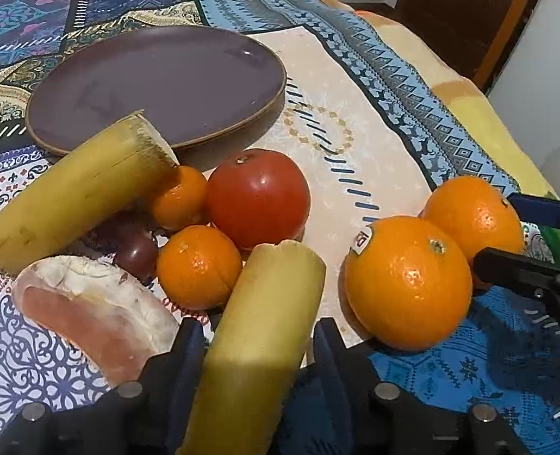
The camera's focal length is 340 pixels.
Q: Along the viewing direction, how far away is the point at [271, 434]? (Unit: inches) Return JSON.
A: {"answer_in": 4.0}
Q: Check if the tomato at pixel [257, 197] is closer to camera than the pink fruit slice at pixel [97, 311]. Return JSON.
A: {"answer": false}
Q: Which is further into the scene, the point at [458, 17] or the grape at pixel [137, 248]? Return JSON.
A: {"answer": "point at [458, 17]"}
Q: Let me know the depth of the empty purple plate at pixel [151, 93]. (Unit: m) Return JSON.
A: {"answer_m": 0.220}
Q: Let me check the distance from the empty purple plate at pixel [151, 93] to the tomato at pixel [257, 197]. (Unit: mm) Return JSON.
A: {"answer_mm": 144}
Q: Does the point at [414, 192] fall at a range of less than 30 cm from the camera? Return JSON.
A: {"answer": true}
